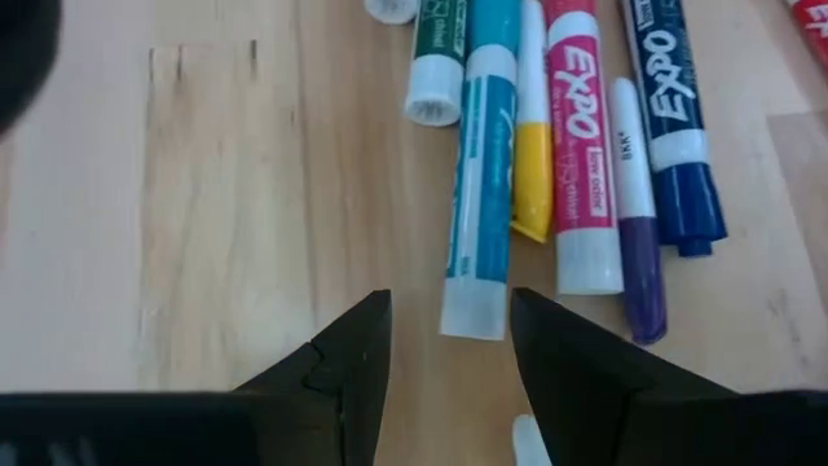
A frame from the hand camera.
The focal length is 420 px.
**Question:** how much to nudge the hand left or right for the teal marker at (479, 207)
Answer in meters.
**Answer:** 0.008 right

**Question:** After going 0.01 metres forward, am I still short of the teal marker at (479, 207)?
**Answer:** Yes.

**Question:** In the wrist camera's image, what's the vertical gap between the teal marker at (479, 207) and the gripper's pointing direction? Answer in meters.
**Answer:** 0.021 up

